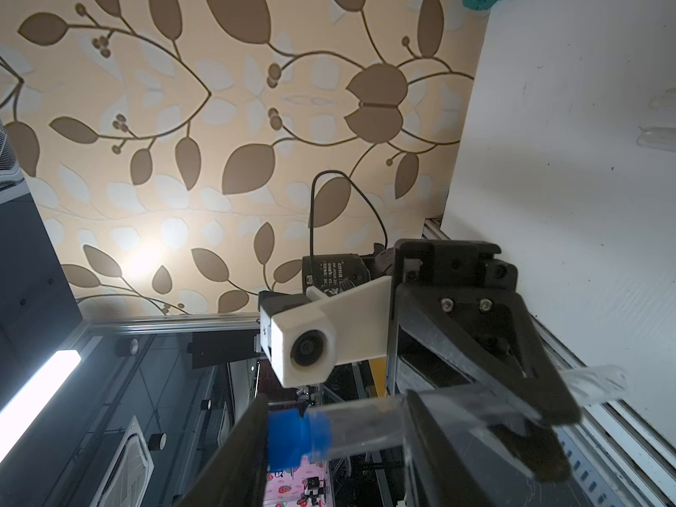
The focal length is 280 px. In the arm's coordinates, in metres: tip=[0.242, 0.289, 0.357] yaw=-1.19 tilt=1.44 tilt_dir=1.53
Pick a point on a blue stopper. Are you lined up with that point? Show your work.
Blue stopper: at (294, 438)
Spot straight below the gripper: (350, 408)
Gap right in the image ≈ 0.001 m
Gap up in the image ≈ -0.007 m
Image right, in the arm's axes = (cos(yaw), sin(yaw)) = (cos(-1.19), sin(-1.19)) = (0.372, -0.928)
Image up, in the arm's axes = (-sin(yaw), cos(yaw)) = (0.928, 0.372)
Move = gap right × image right + gap up × image up = 0.001 × (0.372, -0.928) + (-0.007) × (0.928, 0.372) = (-0.006, -0.004) m
Goal = tip + move = (0.242, 0.289) + (-0.006, -0.004) = (0.236, 0.285) m
Length of the move = √((-0.006)² + (-0.004)²) = 0.007 m
Lined up (within 0.02 m)? 0.007 < 0.02, so yes
